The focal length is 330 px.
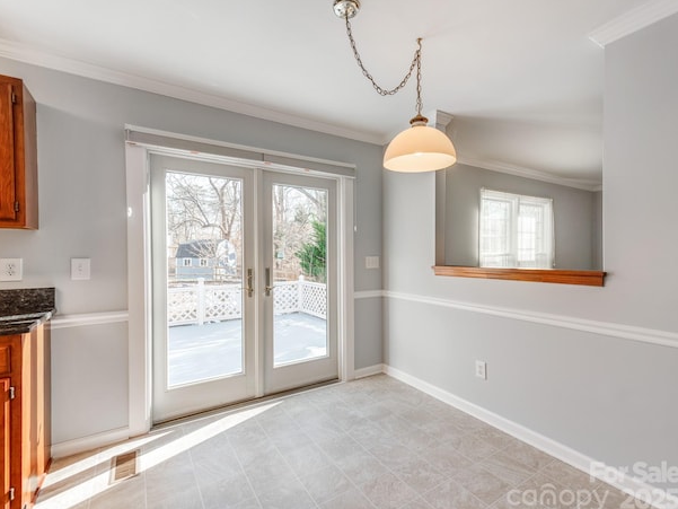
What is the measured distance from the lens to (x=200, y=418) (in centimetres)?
258

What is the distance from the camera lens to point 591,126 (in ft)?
10.3

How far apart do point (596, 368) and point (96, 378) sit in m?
3.10

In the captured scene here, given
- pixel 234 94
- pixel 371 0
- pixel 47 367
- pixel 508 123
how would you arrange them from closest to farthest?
pixel 371 0, pixel 47 367, pixel 234 94, pixel 508 123

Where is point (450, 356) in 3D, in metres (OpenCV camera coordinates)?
(0.95, 0.86, 2.82)

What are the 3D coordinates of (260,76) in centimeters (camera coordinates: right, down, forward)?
(-54, -123, 232)

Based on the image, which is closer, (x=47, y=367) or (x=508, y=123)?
(x=47, y=367)

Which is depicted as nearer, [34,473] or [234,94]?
[34,473]

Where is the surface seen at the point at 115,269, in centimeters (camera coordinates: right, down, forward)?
(-150, 10, 229)

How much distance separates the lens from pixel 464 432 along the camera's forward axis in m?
2.35

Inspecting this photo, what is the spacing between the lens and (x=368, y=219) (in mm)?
3445

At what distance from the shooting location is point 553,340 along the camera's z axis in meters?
2.11

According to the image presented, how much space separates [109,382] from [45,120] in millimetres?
1713

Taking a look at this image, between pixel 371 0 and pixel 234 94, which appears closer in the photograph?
pixel 371 0

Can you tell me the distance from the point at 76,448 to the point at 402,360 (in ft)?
8.51

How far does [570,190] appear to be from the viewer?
5385mm

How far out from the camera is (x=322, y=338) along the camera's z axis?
3.27m

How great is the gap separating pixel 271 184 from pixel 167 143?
0.84 meters

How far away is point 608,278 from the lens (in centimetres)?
183

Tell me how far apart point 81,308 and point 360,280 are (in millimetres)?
2239

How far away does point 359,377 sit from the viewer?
11.1 ft

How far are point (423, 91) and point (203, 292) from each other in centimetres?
231

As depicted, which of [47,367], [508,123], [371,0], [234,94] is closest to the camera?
[371,0]
